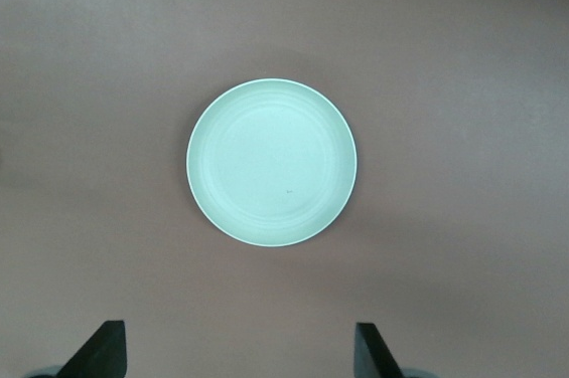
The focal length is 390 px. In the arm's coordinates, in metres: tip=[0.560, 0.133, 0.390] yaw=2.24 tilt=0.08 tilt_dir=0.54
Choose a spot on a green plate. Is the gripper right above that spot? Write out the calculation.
Green plate: pixel (271, 163)
Where the gripper would land: (261, 180)
Offset right in the image ≈ 0.014 m
Offset up in the image ≈ 0.024 m
Image right, in the arm's axes = (cos(yaw), sin(yaw)) = (cos(2.24), sin(2.24)) = (-0.620, 0.784)
Image up, in the arm's axes = (-sin(yaw), cos(yaw)) = (-0.784, -0.620)
Move = offset right · image right + offset up · image up = 0.014 · (-0.620, 0.784) + 0.024 · (-0.784, -0.620) = (-0.027, -0.004) m
Goal = tip + move = (0.560, 0.133) + (-0.027, -0.004) = (0.533, 0.129) m
Length of the move = √((-0.027)² + (-0.004)²) = 0.027 m
Lined up (within 0.02 m)? 0.027 ≥ 0.02, so no
